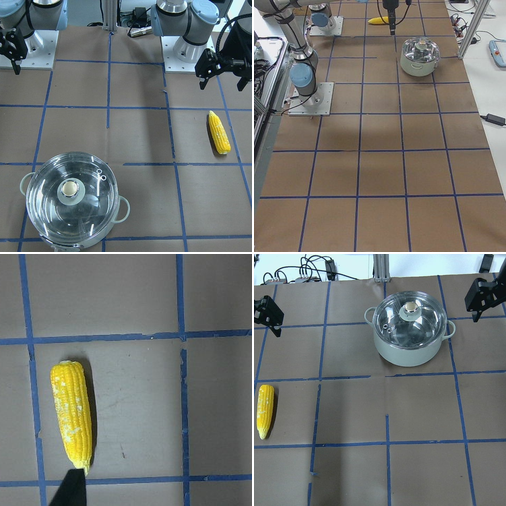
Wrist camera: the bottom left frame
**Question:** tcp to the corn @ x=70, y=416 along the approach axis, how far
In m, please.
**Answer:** 0.295 m

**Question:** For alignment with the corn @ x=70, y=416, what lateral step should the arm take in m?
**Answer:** left: 0.137 m

